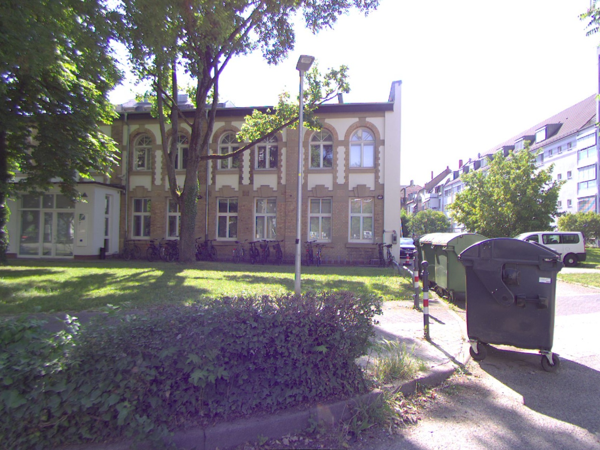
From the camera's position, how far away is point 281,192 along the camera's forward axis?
1920cm

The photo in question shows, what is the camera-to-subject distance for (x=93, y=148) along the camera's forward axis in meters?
14.5

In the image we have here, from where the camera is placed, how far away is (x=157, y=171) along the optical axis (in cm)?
2037

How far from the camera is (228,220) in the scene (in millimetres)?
23653

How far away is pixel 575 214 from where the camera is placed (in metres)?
32.8

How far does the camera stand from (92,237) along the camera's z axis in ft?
61.7

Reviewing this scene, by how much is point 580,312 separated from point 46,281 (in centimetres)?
1130

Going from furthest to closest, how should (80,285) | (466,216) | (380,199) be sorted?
(466,216)
(380,199)
(80,285)

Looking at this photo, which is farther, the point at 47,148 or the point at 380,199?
the point at 380,199

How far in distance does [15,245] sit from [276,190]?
45.5ft

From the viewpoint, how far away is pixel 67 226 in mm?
21110

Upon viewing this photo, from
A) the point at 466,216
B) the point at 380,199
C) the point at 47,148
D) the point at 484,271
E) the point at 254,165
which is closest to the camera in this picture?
the point at 484,271

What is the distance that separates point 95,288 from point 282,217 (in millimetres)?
11983

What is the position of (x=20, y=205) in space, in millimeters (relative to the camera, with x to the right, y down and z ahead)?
(-15506, -1056, 20797)

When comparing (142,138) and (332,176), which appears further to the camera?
(142,138)

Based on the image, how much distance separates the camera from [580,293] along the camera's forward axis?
9.01 meters

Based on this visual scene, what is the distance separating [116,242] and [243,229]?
23.7 feet

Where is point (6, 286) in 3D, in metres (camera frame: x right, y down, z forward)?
(-5.84, 1.18, 7.46)

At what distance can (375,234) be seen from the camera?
60.5ft

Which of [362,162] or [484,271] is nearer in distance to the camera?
[484,271]

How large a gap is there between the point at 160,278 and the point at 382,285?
18.3 feet

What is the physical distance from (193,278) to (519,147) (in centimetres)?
3351

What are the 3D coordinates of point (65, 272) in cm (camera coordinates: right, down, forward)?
(-637, 125, 1016)
